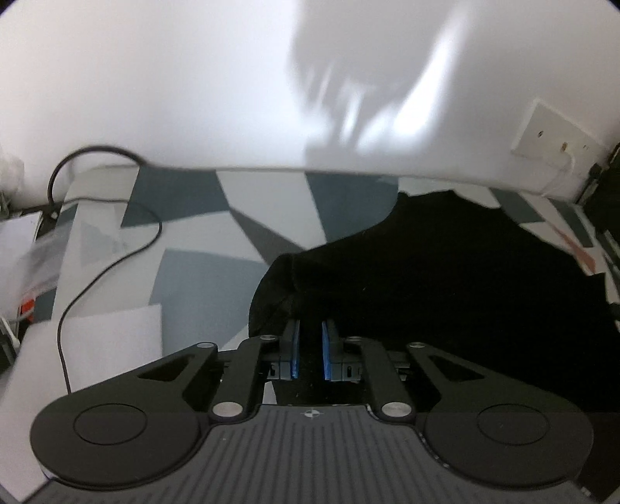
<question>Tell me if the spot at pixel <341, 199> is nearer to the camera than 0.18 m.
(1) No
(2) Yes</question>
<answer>1</answer>
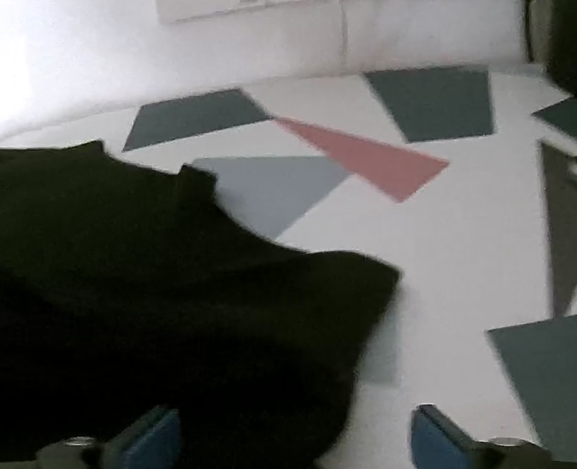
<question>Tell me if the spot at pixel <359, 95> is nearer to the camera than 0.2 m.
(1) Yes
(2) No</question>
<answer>2</answer>
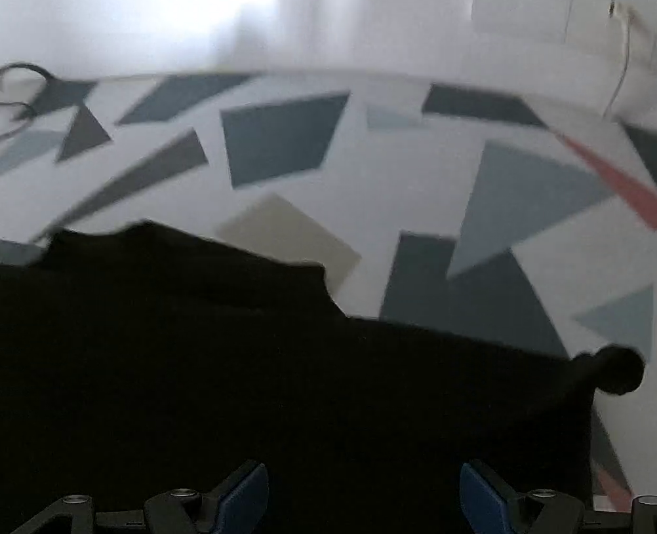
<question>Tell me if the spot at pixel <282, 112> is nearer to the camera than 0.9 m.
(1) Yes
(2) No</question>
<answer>1</answer>
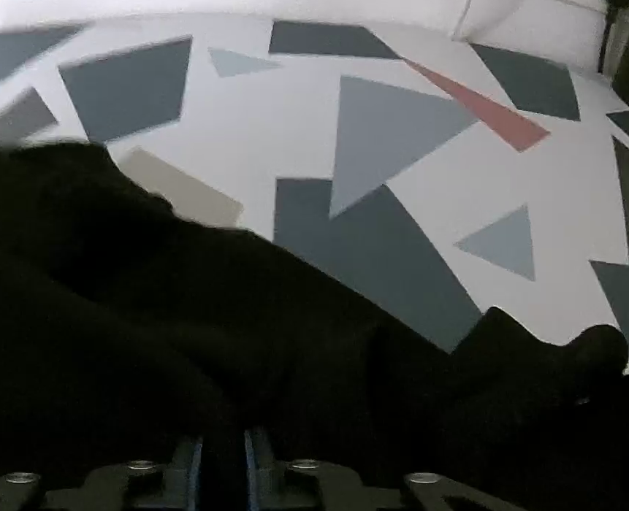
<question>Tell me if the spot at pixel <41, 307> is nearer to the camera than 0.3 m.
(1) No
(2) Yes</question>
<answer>2</answer>
